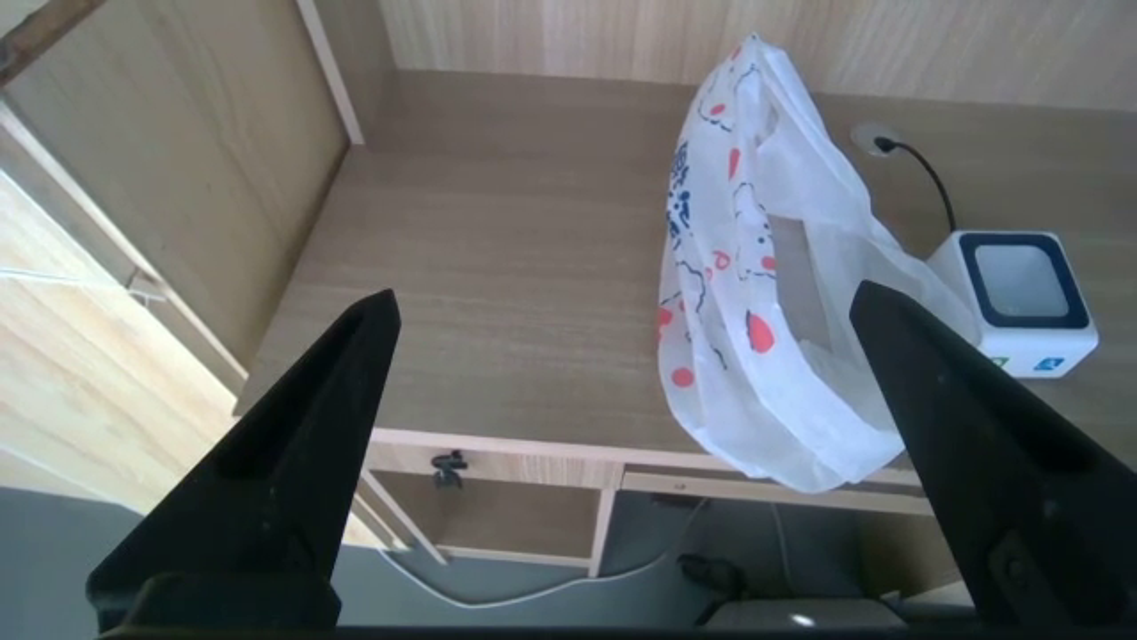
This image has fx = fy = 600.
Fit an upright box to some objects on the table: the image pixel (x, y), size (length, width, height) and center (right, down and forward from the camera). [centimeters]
1. white plastic bag: [754, 153]; [32.4, 22.2, 14.6]; [18.5, -4.8, 44.7] cm

